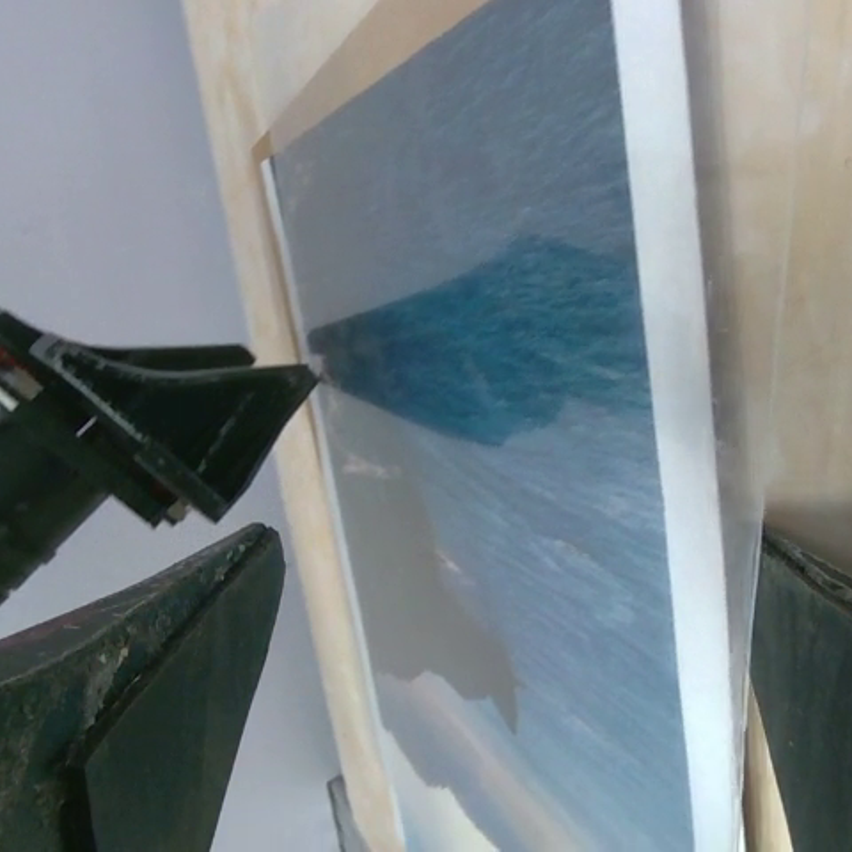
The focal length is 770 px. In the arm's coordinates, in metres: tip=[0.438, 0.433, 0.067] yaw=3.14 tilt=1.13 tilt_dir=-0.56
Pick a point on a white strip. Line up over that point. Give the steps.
White strip: pixel (659, 57)
Going straight down, the gripper lands at: (657, 497)
Offset right in the image ≈ -0.004 m
Offset up in the image ≈ 0.086 m
Image right, in the arm's axes = (cos(yaw), sin(yaw)) = (cos(3.14), sin(3.14)) = (-1.000, 0.002)
Image up, in the arm's axes = (-sin(yaw), cos(yaw)) = (-0.002, -1.000)
Move = offset right × image right + offset up × image up = -0.004 × (-1.000, 0.002) + 0.086 × (-0.002, -1.000) = (0.004, -0.086) m
Target = tip + move = (0.438, 0.433) + (0.004, -0.086) = (0.442, 0.347) m
Length of the move = √(0.004² + (-0.086)²) = 0.086 m
Lined up already (within 0.02 m)? 0.086 ≥ 0.02, so no
